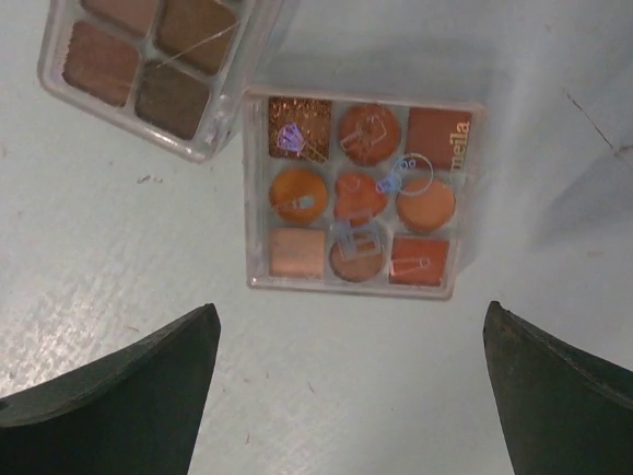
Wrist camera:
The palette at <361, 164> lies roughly 4.8 centimetres from the fingertips.
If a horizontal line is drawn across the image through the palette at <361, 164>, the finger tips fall below it.
